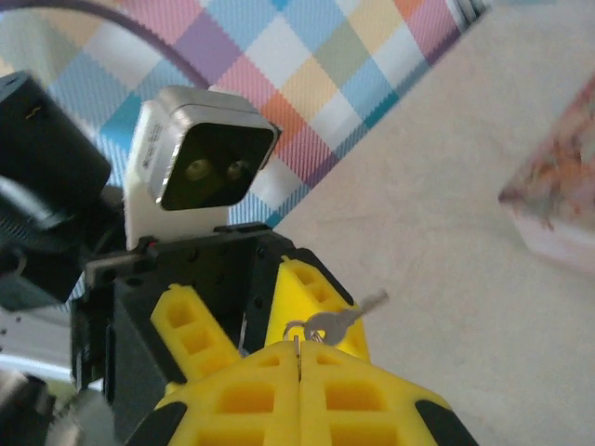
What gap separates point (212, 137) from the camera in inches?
5.03

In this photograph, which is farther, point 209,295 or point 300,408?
point 209,295

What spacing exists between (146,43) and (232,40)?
137 millimetres

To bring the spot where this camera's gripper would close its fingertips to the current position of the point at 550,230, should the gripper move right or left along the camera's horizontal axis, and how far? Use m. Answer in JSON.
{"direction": "right", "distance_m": 0.213}

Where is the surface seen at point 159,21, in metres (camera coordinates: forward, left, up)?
(0.557, 0.206, 0.312)

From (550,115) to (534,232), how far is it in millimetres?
213

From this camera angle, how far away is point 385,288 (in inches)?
18.49

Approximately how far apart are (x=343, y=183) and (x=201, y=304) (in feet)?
1.799

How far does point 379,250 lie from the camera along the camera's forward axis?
0.511 meters

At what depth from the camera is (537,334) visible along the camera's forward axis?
1.083 ft

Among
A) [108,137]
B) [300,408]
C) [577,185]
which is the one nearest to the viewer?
[300,408]

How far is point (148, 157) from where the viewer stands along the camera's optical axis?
136mm

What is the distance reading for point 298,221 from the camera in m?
0.679

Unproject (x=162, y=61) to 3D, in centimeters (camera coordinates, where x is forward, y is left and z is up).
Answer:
(58.1, 21.0, 26.0)

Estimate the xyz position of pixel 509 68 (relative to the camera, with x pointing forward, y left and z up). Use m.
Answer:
(0.541, -0.323, 0.234)

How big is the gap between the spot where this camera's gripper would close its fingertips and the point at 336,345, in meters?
0.059

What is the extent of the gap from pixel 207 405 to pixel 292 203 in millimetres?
732

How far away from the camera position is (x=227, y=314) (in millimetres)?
185

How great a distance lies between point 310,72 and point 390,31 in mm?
178

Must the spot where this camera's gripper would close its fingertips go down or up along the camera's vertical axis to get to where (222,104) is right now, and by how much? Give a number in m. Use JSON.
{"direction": "up", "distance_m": 0.079}

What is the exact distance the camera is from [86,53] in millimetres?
540

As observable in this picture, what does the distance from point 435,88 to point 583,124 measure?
347mm

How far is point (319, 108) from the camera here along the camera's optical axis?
2.336ft

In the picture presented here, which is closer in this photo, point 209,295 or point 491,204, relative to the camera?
point 209,295

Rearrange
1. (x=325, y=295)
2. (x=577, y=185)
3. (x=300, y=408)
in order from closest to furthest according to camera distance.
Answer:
(x=300, y=408)
(x=325, y=295)
(x=577, y=185)

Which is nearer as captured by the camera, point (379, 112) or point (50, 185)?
point (50, 185)

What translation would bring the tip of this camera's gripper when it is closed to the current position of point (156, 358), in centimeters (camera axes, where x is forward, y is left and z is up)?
(1.4, 4.2, -0.4)
